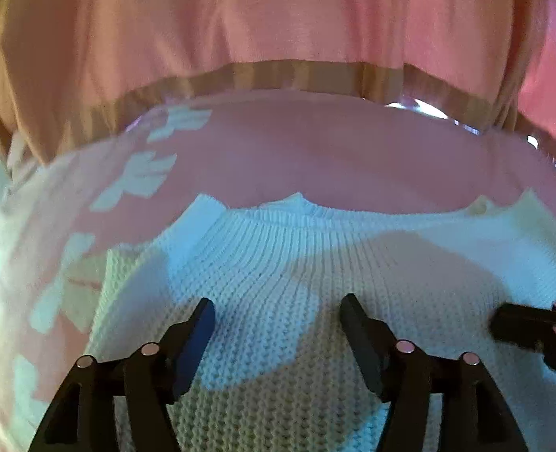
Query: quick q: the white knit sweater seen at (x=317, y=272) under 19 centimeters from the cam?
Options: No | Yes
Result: Yes
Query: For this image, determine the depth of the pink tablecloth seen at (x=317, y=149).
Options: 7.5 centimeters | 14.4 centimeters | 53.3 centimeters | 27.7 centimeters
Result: 27.7 centimeters
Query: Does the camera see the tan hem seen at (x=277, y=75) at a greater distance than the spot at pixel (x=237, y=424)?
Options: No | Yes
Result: Yes
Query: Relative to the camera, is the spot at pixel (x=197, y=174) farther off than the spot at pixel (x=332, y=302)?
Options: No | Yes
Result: Yes
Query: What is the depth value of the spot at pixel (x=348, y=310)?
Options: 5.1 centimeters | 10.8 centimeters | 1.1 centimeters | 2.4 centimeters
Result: 10.8 centimeters
